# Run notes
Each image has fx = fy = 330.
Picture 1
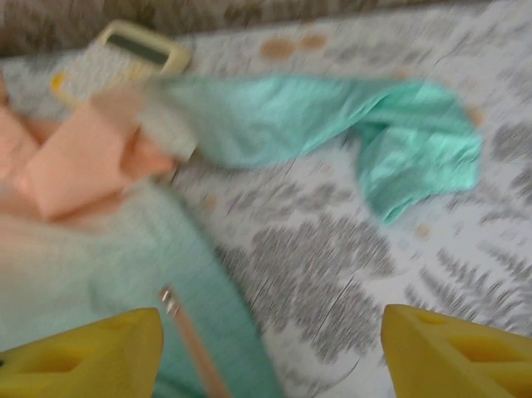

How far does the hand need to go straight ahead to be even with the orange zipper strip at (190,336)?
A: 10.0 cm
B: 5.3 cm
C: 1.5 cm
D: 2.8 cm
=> A
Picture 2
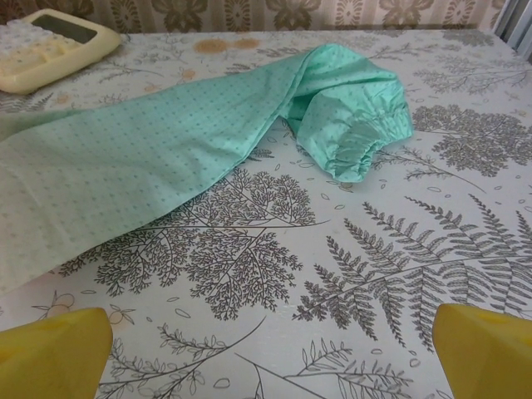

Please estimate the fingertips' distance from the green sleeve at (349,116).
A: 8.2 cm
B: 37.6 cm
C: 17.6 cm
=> C
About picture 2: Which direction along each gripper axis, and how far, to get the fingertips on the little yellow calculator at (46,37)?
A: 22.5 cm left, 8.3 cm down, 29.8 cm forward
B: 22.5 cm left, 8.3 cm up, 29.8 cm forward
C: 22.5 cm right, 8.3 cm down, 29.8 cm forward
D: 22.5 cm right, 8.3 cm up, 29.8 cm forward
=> B
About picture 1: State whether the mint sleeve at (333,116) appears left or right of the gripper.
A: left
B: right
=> B
